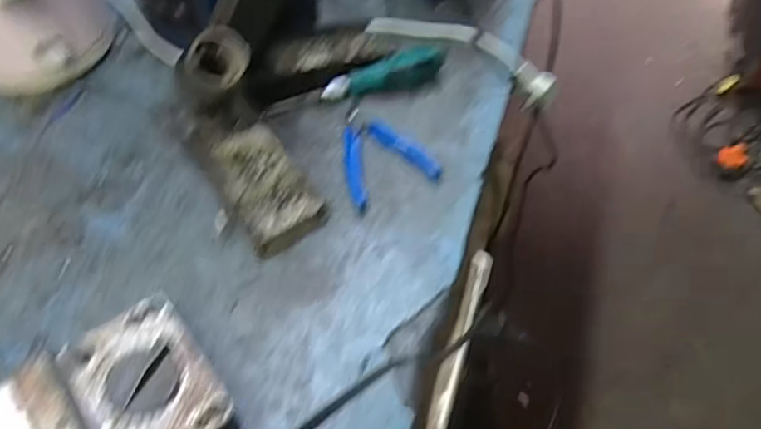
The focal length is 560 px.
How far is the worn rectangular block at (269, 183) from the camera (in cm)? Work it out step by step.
Edge pixels: (230, 133), (297, 241)
Actual size across the view: about 11.1 cm
Size in the image = sqrt((297 - 230)^2 + (241 - 133)^2) = 127 px
Distance = focal length * actual size / size in the image = 560 * 11.1 / 127 = 48.9 cm
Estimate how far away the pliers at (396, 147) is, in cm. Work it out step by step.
Edge pixels: (344, 167), (441, 168)
Actual size across the view: about 8.9 cm
Size in the image = sqrt((441 - 344)^2 + (168 - 167)^2) = 97 px
Distance = focal length * actual size / size in the image = 560 * 8.9 / 97 = 51.4 cm
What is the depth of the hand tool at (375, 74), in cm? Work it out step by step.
Edge pixels: (320, 94), (444, 59)
Actual size across the view: about 13.0 cm
Size in the image = sqrt((444 - 320)^2 + (94 - 59)^2) = 129 px
Distance = focal length * actual size / size in the image = 560 * 13.0 / 129 = 56.4 cm
